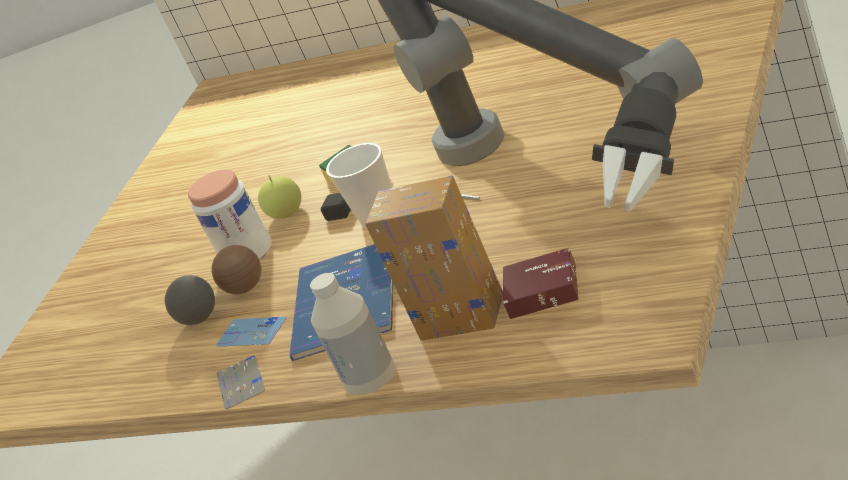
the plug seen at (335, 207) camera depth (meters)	2.2
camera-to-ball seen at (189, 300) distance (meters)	2.1
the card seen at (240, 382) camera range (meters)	2.0
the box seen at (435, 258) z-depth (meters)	1.8
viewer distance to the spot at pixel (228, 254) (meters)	2.1
